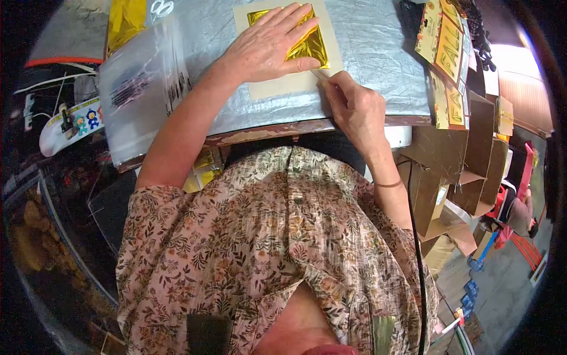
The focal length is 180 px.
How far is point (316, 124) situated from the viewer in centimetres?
28.6

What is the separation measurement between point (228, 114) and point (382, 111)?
9.62 inches

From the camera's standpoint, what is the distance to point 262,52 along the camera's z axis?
220 millimetres

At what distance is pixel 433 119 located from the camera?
0.904 ft

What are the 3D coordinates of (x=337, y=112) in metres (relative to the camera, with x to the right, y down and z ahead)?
(0.086, -0.095, 0.251)

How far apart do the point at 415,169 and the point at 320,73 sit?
3.112 feet

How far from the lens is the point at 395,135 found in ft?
2.875

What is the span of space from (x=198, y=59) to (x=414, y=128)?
1080mm

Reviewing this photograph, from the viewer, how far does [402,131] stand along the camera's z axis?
84.2cm

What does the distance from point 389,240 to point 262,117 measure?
0.298 m

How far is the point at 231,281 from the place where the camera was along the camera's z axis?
0.162 meters

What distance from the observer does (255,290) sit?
153 millimetres

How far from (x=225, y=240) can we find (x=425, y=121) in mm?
416

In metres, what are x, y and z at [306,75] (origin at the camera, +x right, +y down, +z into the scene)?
(0.045, -0.168, 0.267)

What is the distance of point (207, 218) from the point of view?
0.723 ft

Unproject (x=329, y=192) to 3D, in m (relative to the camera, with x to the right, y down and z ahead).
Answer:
(0.084, 0.026, 0.301)

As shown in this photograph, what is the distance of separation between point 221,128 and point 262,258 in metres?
0.215

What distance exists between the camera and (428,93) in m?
0.262
